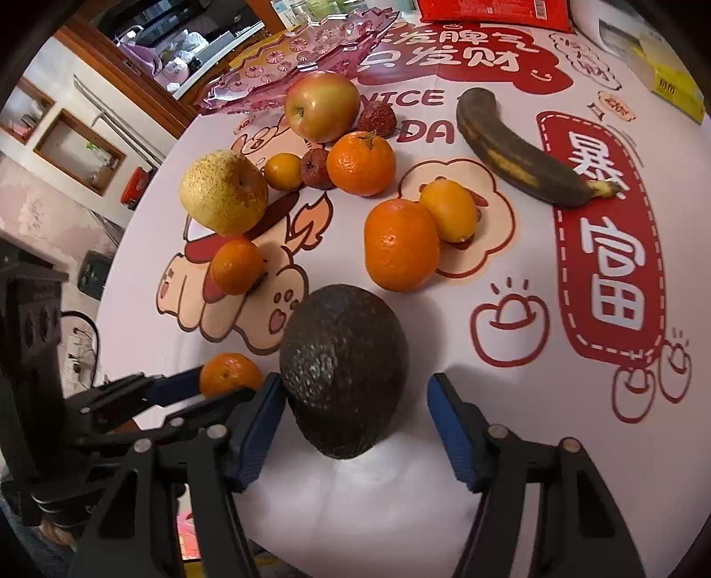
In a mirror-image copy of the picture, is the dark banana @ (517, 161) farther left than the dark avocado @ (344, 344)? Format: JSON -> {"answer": "yes"}
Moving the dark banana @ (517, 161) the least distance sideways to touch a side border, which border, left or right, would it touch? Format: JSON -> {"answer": "right"}
